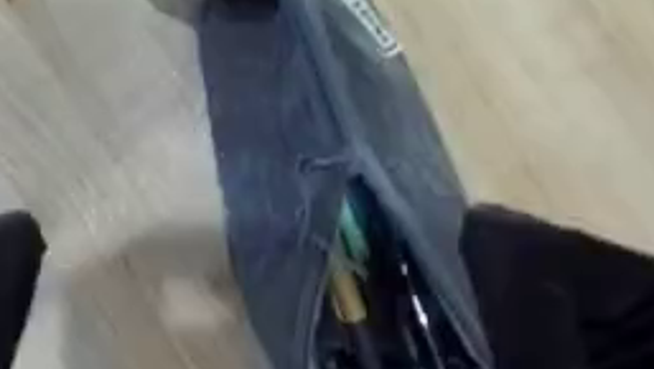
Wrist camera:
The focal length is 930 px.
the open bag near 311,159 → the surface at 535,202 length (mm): 144
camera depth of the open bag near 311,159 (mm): 348
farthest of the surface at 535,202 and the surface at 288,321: surface at 535,202
